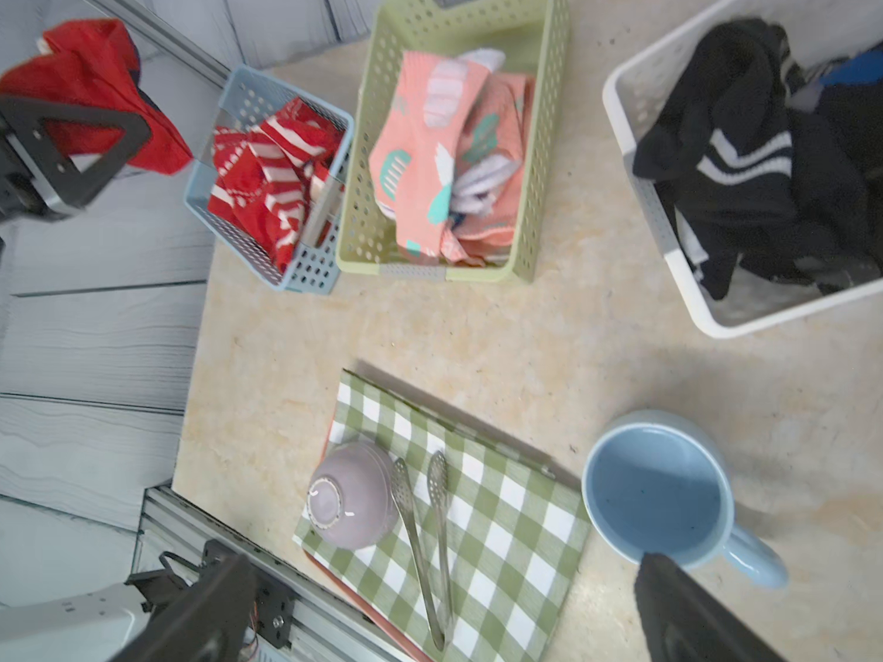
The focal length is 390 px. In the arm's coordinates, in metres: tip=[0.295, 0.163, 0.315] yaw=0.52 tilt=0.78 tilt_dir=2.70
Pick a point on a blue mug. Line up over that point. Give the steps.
Blue mug: at (659, 502)
Spot straight below the gripper: (603, 456)
Gap right in the image ≈ 0.033 m
Gap up in the image ≈ -0.039 m
Image right, in the arm's axes = (cos(yaw), sin(yaw)) = (cos(0.52), sin(0.52)) = (0.868, 0.497)
Image up, in the arm's axes = (-sin(yaw), cos(yaw)) = (-0.497, 0.868)
Move = gap right × image right + gap up × image up = 0.033 × (0.868, 0.497) + (-0.039) × (-0.497, 0.868) = (0.048, -0.017) m
New position = tip + move = (0.295, 0.163) + (0.048, -0.017) = (0.343, 0.146) m
Distance to move = √(0.048² + (-0.017)²) = 0.051 m
Lined up before moving (within 0.02 m)? 0.051 ≥ 0.02, so no
